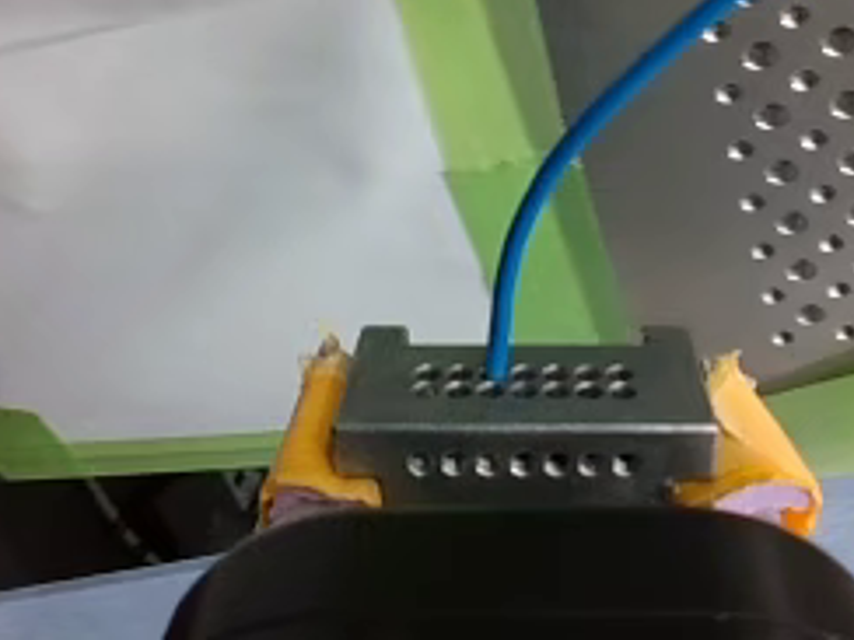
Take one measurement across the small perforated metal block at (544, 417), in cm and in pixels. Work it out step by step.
Physical size ~ 4.0 cm
Endpoints: (341, 417), (712, 417)
Size in the image = 712 - 341 = 371 px
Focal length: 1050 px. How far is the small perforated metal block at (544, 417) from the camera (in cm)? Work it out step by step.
Depth = focal length * physical size / size in the image = 1050 * 4.0 / 371 = 11.3 cm
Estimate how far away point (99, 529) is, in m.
0.83
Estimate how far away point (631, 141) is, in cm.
30.8
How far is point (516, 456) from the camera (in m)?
0.11
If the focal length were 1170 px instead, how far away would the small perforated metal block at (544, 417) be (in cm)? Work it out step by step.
Depth = focal length * physical size / size in the image = 1170 * 4.0 / 371 = 12.6 cm
